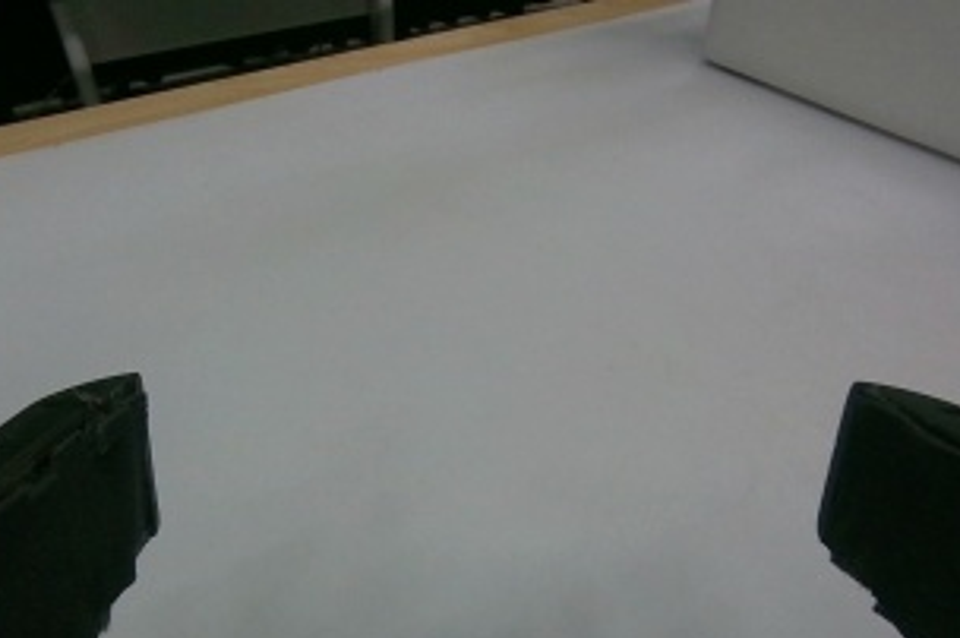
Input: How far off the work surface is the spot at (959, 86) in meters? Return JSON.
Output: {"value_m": 0.036}
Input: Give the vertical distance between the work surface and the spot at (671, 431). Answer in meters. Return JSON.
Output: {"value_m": 0.000}
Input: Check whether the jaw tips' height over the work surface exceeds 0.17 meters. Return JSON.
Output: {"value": false}
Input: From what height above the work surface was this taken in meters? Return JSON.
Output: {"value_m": 0.158}
